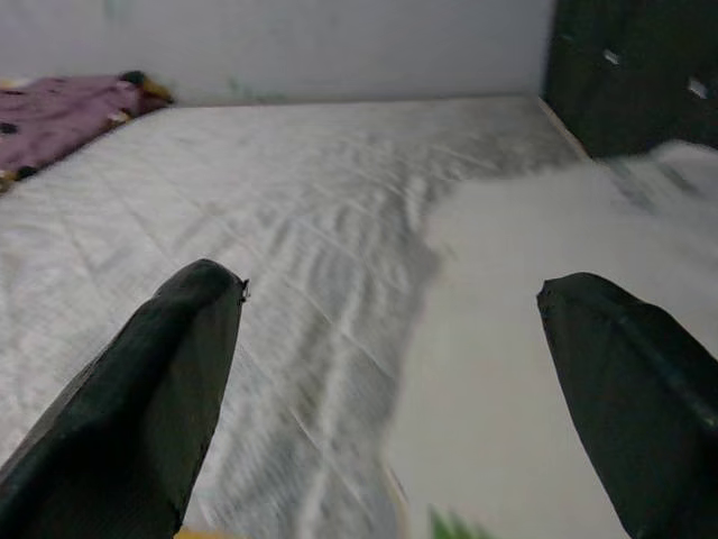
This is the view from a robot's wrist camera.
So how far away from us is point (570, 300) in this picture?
9.1 centimetres
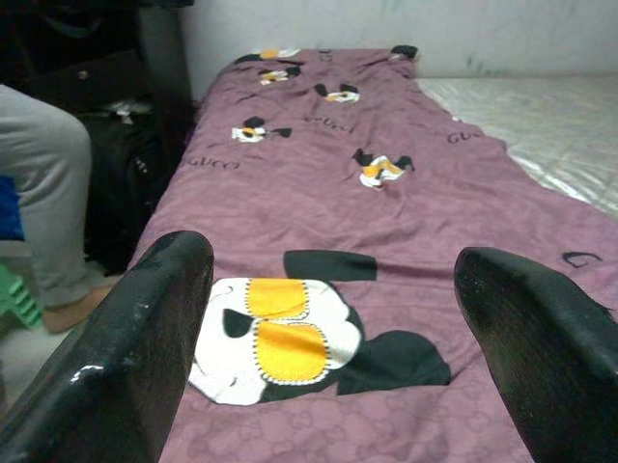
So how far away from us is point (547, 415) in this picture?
6.6 centimetres
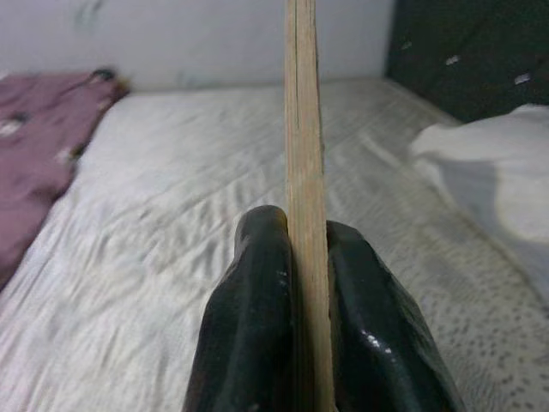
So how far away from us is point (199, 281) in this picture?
55.5 centimetres
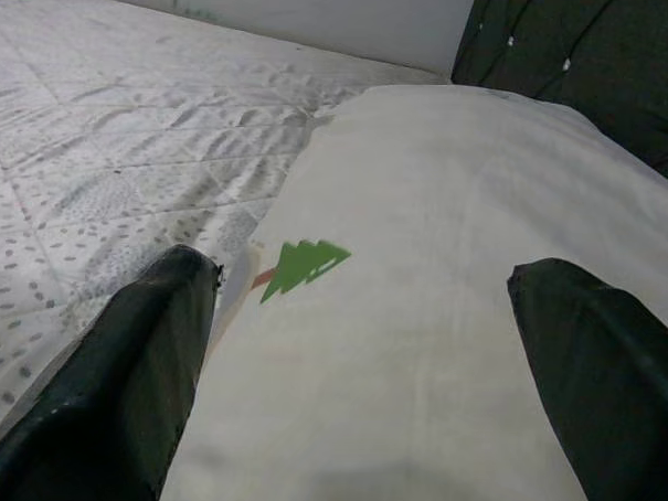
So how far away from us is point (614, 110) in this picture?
46.7 centimetres
